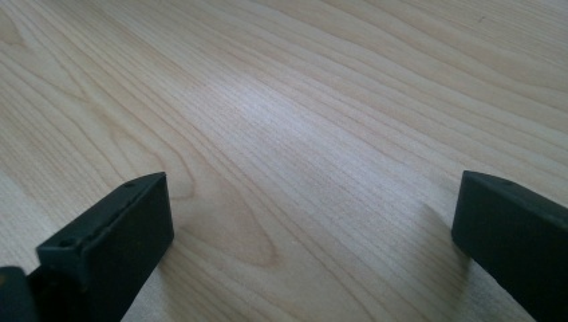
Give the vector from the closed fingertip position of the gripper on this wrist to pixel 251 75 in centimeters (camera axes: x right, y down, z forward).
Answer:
(-2.3, -4.3, 1.4)

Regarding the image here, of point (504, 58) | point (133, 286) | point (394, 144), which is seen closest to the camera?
point (133, 286)

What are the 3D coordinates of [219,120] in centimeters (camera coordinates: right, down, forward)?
(-2.6, -1.6, 11.6)

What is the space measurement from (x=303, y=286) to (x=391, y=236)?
3.3 cm

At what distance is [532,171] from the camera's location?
10.6 centimetres

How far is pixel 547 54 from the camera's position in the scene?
0.433 feet

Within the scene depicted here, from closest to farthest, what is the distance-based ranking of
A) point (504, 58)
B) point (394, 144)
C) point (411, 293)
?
point (411, 293) → point (394, 144) → point (504, 58)

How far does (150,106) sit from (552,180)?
15.5 centimetres

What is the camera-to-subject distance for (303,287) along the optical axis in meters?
0.088

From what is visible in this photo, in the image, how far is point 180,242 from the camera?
9.5 centimetres

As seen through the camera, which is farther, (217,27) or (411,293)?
(217,27)

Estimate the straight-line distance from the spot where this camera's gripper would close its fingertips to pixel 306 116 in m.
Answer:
0.025

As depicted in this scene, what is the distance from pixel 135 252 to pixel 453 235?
94mm

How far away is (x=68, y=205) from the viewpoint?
10.1 cm

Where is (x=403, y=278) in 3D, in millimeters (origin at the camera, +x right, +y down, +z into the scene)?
(37, 36, 90)

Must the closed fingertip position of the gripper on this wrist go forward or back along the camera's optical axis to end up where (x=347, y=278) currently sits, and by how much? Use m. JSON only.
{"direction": "back", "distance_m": 0.023}

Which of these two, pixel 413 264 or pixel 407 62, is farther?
pixel 407 62

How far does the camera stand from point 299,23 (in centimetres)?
14.2

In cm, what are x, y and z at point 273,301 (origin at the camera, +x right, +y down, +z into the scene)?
(-0.3, 4.2, 8.7)

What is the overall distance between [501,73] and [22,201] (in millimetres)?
197

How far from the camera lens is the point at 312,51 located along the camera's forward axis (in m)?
0.133

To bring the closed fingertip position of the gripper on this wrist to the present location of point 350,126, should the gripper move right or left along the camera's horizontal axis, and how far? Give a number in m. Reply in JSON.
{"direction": "right", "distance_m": 0.017}

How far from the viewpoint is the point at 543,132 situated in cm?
11.3

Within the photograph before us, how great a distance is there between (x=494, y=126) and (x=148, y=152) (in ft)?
0.445

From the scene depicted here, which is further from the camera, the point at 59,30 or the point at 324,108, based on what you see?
the point at 59,30

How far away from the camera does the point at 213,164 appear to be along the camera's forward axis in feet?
0.352

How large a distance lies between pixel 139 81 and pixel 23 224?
0.222ft
